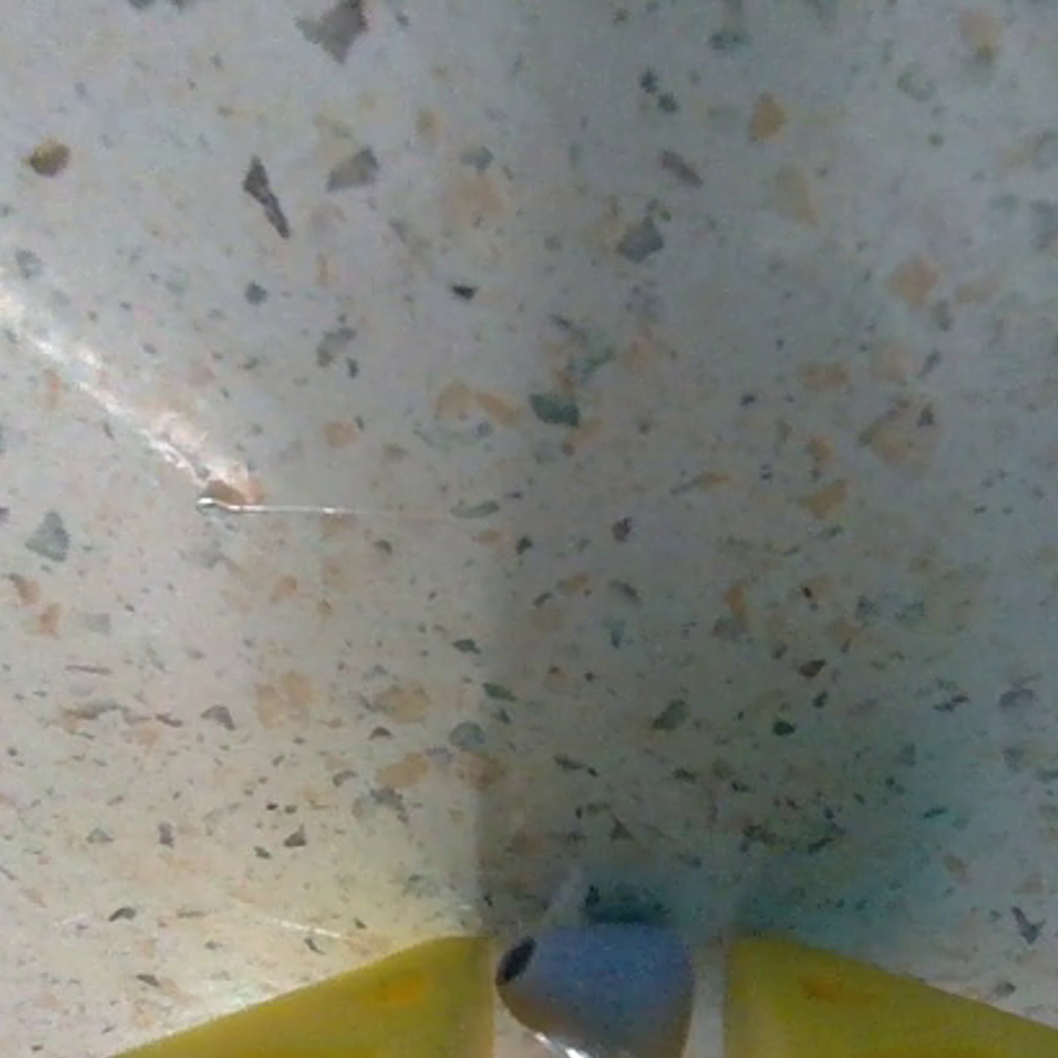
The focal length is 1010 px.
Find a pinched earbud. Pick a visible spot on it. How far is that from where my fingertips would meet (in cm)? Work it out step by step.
Where the fingertips would meet: pixel (607, 984), depth ≈ 9.3 cm
Pinched earbud: pixel (602, 992), depth ≈ 8.4 cm
Ahead = object depth - fingertip depth = 8.4 - 9.3 = -0.9 cm
Right of the fingertips ≈ -0.1 cm
Down from the fingertips ≈ -0.3 cm
Distance = sqrt(ahead^2 + right^2 + down^2) = sqrt((-0.9)^2 + (-0.1)^2 + (-0.3)^2) = 1.0 cm
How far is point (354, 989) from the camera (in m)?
0.078
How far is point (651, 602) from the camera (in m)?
0.073
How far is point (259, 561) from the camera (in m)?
0.070
